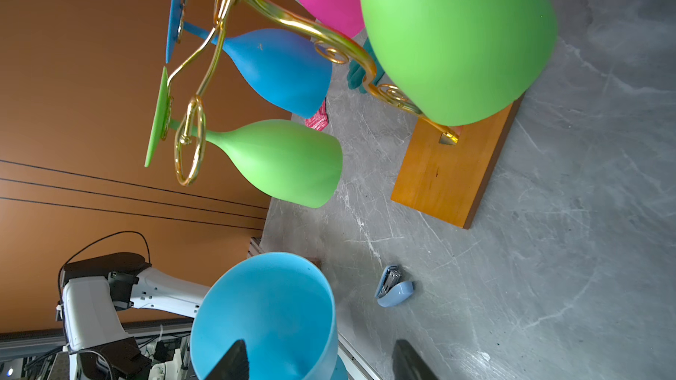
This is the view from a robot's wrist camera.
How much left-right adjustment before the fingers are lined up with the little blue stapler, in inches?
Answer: Approximately 4.4 in to the right.
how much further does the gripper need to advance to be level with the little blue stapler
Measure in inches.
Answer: About 8.4 in.
